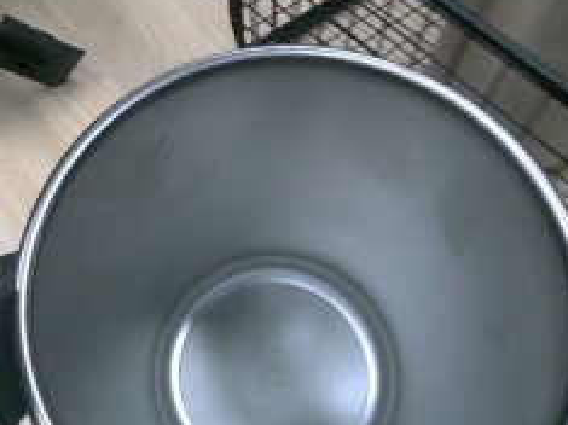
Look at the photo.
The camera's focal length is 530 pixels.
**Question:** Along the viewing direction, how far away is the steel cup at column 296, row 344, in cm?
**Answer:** 11.5 centimeters

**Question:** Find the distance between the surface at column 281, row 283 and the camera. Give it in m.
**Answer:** 0.122 meters

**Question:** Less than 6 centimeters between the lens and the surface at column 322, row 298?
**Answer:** no

